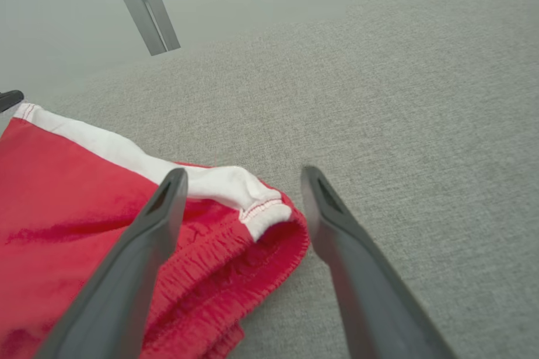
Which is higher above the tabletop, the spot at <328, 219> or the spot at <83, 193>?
It's the spot at <328, 219>.
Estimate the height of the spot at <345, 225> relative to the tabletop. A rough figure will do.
It's 6 cm up.
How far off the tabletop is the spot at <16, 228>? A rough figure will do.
Its height is 2 cm.
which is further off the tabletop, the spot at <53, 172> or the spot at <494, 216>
It's the spot at <53, 172>.
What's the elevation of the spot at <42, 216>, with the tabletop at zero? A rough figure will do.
Its height is 2 cm.
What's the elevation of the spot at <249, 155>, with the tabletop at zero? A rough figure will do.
It's 0 cm up.
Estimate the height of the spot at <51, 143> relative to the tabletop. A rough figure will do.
It's 2 cm up.
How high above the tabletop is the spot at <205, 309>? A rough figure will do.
Its height is 2 cm.
